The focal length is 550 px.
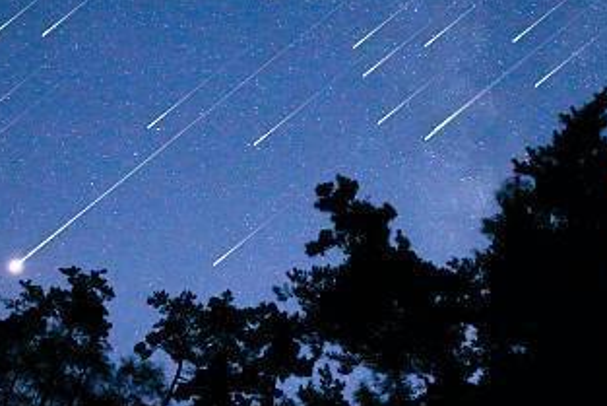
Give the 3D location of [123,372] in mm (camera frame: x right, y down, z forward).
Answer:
(-12623, 11968, 43017)

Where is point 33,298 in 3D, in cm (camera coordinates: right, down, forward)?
(-1704, 594, 3882)

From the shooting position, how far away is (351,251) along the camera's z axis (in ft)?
82.7

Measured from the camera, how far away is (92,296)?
1522 inches

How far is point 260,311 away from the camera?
1395 inches

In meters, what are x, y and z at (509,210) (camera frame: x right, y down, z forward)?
(8.77, 0.34, 22.52)

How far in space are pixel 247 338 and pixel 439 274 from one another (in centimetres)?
1630

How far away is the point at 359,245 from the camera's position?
25080 mm

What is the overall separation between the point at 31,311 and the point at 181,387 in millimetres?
11936

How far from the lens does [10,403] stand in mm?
43322

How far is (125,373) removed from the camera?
141 ft

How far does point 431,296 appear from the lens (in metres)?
23.6

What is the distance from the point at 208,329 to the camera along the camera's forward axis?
37324 millimetres

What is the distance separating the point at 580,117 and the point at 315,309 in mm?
14697

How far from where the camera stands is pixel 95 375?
41.5m
